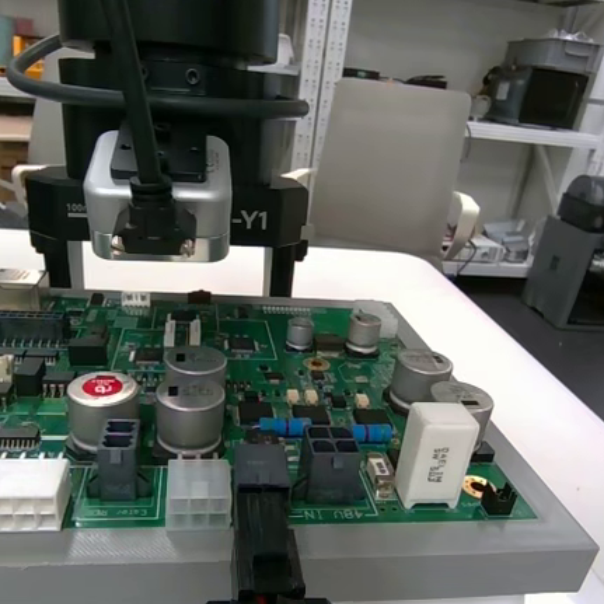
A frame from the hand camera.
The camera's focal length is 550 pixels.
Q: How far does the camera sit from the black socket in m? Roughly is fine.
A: 0.12 m
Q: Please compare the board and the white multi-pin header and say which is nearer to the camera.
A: the white multi-pin header
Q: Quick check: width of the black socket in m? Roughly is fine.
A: 0.01 m
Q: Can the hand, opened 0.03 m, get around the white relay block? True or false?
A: true
